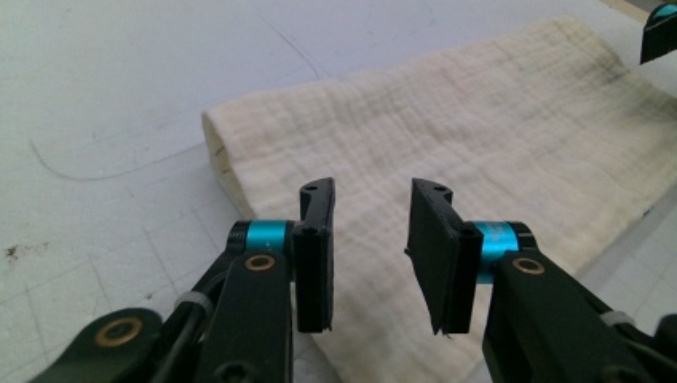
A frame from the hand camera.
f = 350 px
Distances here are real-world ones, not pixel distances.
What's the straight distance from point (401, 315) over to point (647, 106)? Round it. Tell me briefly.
Approximately 24 centimetres.
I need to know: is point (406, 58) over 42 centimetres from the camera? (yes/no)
No
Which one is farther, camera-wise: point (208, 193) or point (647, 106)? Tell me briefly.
I think point (647, 106).
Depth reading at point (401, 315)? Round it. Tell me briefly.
13 centimetres or so.
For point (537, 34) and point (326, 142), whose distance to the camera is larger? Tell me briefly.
point (537, 34)
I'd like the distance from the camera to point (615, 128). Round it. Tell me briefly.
I'd say 22 centimetres.
